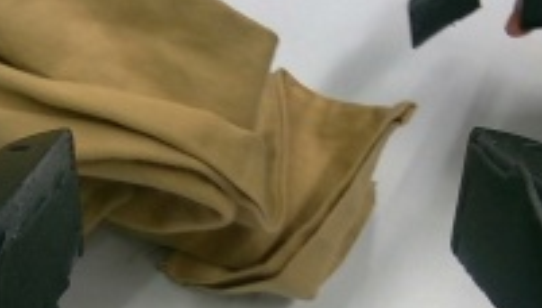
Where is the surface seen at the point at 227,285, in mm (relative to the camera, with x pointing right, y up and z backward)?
(-16, -49, -215)

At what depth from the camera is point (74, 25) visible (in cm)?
14.8

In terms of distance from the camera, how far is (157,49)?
0.519 feet

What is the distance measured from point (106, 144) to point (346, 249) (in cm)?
13.3

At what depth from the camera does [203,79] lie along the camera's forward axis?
162 millimetres

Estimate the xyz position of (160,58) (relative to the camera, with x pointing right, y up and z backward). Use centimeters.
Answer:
(-3.0, 2.6, -15.8)

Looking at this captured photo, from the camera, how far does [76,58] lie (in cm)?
14.6

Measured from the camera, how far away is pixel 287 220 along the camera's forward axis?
218 mm

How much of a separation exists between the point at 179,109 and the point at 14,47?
4.3cm

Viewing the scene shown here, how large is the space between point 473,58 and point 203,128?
0.299m

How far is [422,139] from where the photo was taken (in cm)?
32.7

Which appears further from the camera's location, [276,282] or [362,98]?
[362,98]

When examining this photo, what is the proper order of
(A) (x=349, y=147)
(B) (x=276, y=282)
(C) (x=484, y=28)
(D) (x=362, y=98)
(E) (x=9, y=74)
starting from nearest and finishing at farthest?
(E) (x=9, y=74) < (B) (x=276, y=282) < (A) (x=349, y=147) < (D) (x=362, y=98) < (C) (x=484, y=28)

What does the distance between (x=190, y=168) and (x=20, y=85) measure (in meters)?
0.045

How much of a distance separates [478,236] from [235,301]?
141 millimetres

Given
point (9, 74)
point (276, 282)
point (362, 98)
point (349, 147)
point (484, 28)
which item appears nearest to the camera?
point (9, 74)

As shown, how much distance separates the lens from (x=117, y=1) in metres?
0.153

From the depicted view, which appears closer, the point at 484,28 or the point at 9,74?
the point at 9,74

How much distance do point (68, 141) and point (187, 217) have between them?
0.084 meters

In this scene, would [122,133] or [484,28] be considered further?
[484,28]

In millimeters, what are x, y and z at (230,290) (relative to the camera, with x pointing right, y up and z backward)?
(-15, -51, -215)

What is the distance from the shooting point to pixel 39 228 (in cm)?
8.2

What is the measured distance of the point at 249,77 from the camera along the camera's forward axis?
16.8 centimetres
